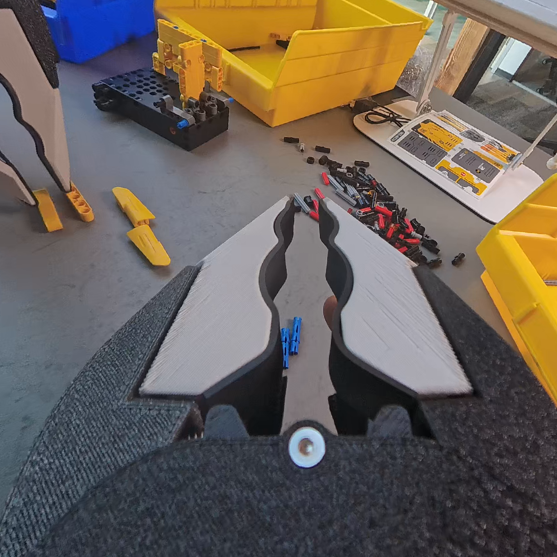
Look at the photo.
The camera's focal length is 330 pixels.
What distance is there between the yellow assembly at 192,71 and the yellow bin at 300,62, in cm?
Answer:
10.2 cm.
For this image, determine the depth of the yellow assembly at 192,71. I need it in cm.
Answer:
26.4 cm.
I want to know how far the spot at 81,259 is from the camera. I need it in cm.
Answer:
22.2 cm.
